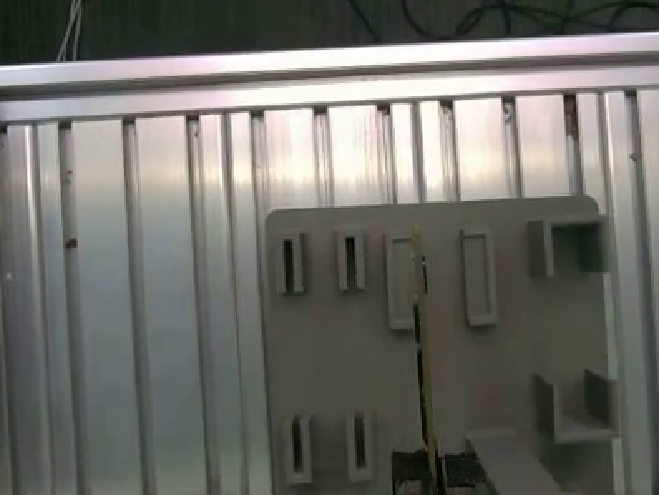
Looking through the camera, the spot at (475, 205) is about 39.9 cm away.
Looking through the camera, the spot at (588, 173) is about 40.3 cm away.
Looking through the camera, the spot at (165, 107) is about 41.8 cm away.
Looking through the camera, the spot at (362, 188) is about 41.0 cm away.
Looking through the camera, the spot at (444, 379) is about 39.9 cm away.
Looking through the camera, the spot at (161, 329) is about 41.7 cm away.
